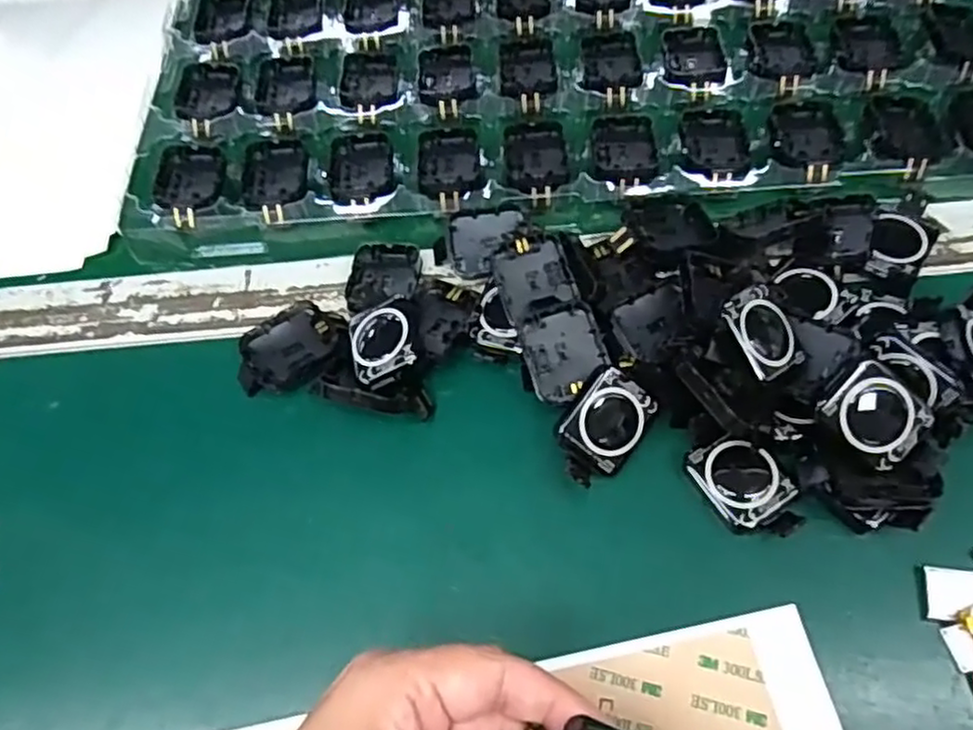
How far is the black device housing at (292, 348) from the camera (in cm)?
32.8
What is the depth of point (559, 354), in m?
0.297
